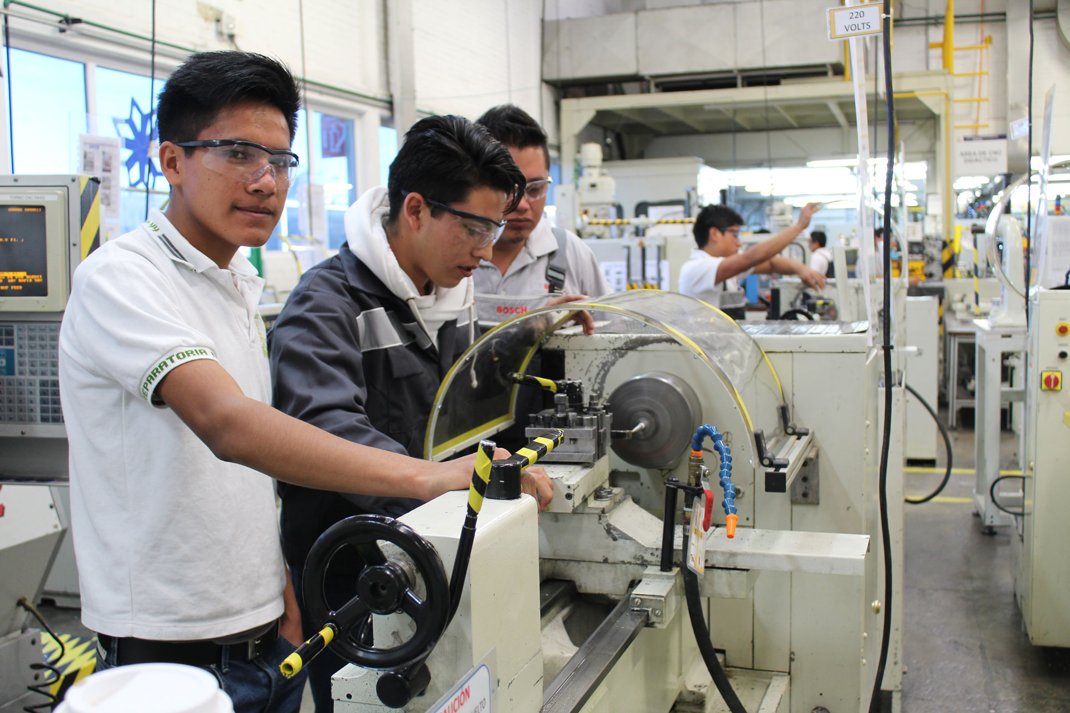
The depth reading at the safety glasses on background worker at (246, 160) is 1.4m.
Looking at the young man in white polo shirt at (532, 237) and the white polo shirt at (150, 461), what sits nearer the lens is the white polo shirt.
